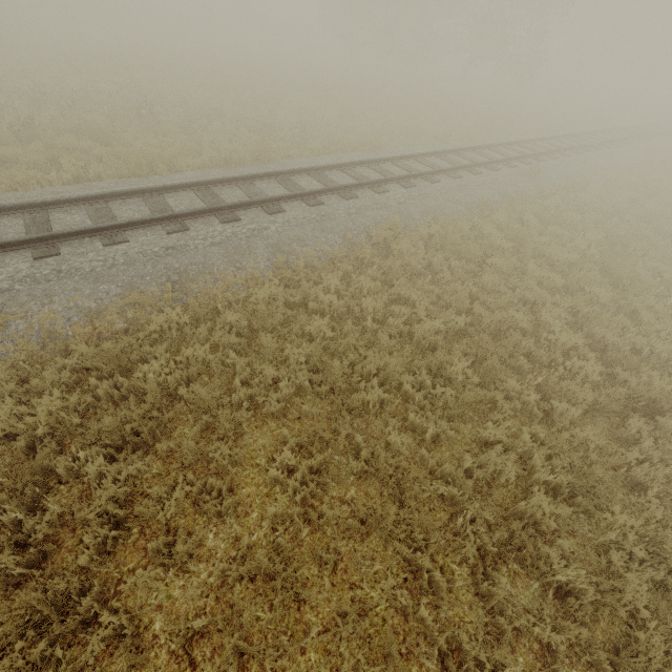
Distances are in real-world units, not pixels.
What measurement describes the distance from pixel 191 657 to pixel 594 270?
1156cm

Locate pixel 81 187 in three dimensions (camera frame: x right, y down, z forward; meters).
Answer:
(-6.68, -3.90, 8.81)

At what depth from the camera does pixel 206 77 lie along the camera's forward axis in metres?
21.5

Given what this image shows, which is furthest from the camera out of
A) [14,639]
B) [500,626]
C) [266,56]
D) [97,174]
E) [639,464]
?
[266,56]

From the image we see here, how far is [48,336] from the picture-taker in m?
5.46

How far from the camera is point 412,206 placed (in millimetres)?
10289

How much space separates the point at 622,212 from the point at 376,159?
31.8 feet

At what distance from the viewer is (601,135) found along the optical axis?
67.5ft

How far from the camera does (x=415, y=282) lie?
824cm

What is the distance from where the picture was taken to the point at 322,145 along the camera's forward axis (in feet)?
44.8

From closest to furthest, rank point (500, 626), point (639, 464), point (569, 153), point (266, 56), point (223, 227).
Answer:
point (500, 626) → point (639, 464) → point (223, 227) → point (569, 153) → point (266, 56)

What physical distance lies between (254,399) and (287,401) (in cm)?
53

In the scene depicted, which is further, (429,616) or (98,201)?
(98,201)

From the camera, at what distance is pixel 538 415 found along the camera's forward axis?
572cm

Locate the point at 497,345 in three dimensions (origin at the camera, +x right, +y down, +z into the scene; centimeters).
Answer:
(318, 20, 664)

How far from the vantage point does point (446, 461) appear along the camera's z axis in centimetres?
501

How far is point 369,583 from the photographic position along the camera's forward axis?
3891 millimetres

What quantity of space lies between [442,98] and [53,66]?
969 inches

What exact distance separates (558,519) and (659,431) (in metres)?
2.88

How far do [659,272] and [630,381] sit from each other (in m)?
6.18

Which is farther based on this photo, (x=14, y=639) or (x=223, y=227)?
(x=223, y=227)

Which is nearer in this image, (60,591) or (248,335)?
(60,591)
